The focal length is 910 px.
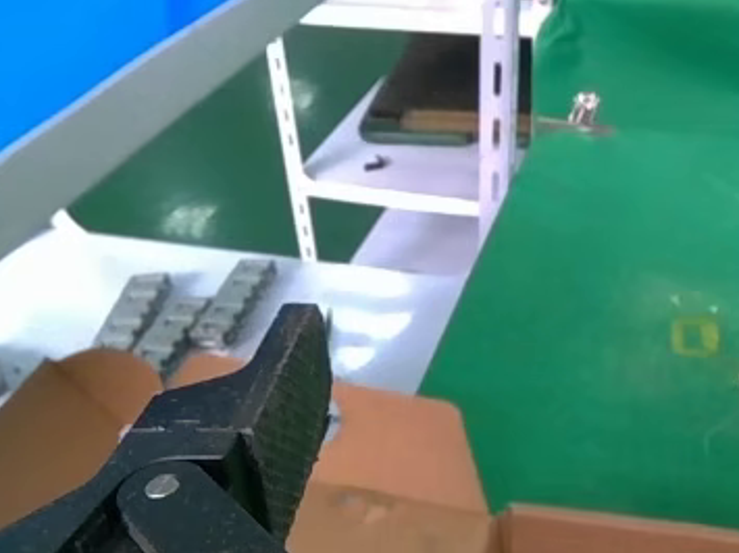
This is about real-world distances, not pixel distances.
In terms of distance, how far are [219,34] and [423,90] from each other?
5.359 feet

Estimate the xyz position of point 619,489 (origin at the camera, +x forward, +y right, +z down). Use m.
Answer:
(0.477, 0.136, 0.116)

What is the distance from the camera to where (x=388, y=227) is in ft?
6.69

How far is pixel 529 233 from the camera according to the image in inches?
27.16

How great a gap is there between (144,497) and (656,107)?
126.4 cm

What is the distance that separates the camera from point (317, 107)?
2665 millimetres

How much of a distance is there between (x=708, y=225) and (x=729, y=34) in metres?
0.62

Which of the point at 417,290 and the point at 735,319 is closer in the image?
the point at 735,319

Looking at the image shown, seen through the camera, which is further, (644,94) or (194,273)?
(644,94)

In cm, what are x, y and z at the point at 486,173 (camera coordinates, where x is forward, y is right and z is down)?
(77.8, 10.2, -8.9)

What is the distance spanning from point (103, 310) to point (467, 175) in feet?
3.20

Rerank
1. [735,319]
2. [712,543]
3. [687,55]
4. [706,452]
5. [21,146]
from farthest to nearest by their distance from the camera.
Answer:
[687,55], [735,319], [706,452], [712,543], [21,146]

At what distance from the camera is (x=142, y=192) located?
92.59 inches

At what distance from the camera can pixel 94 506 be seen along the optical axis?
115 mm

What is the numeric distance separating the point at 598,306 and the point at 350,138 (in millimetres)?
1310

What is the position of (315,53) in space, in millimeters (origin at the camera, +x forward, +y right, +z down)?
(2997, -159, -721)

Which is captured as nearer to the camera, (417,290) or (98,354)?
(98,354)

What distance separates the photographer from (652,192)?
0.72 meters

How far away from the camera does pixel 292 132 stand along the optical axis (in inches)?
65.54

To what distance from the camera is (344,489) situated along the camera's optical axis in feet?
1.39

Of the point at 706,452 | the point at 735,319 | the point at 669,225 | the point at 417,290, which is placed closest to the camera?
the point at 706,452

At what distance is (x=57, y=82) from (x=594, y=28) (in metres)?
1.10

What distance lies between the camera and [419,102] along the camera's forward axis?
186.1 cm
